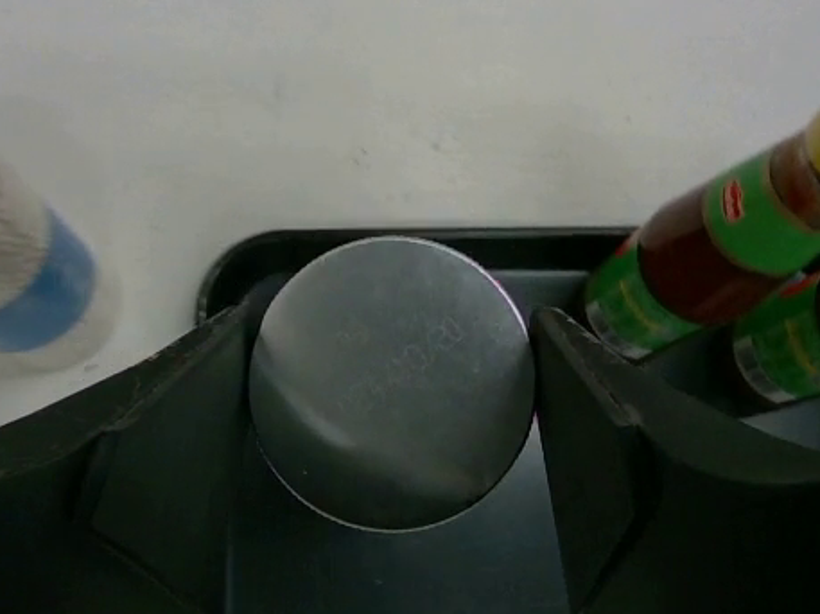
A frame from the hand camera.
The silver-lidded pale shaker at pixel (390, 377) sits 0.14 metres from the camera.
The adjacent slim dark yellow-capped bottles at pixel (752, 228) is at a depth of 0.22 metres.
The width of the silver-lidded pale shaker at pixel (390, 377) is 0.06 metres.
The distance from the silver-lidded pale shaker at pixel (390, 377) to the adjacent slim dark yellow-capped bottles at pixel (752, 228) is 0.14 metres.
